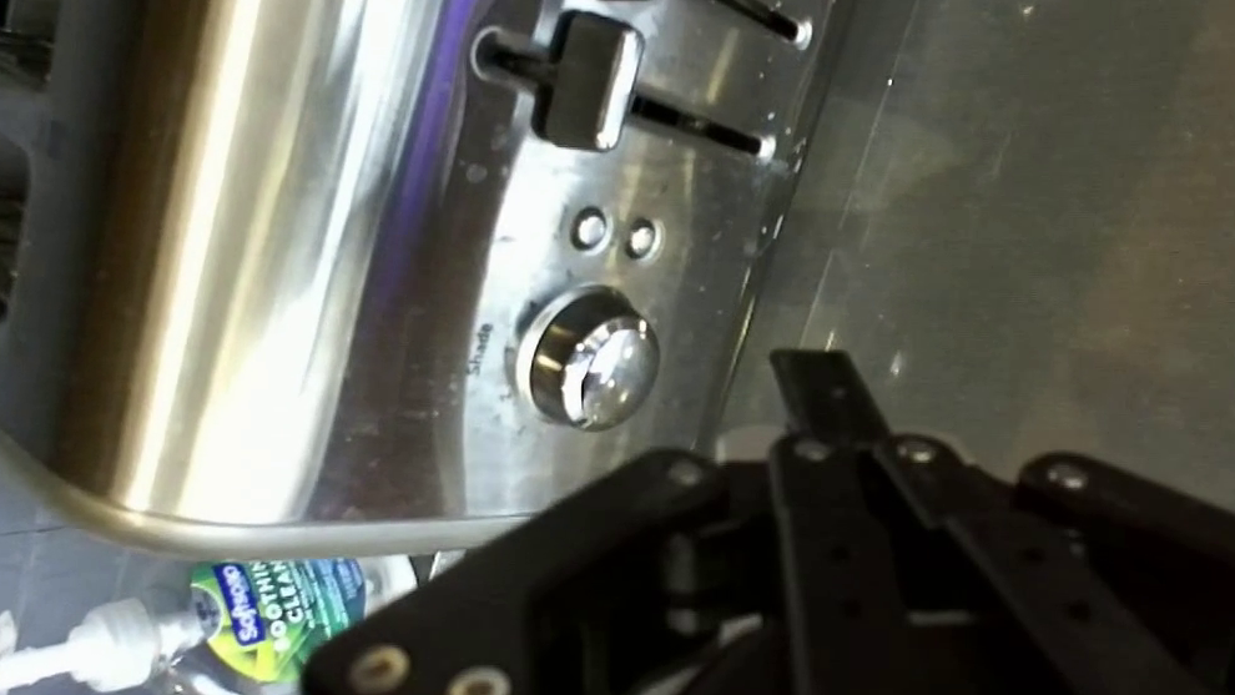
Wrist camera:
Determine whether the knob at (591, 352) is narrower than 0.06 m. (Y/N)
Y
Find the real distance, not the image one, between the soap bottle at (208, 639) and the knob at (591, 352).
0.232 m
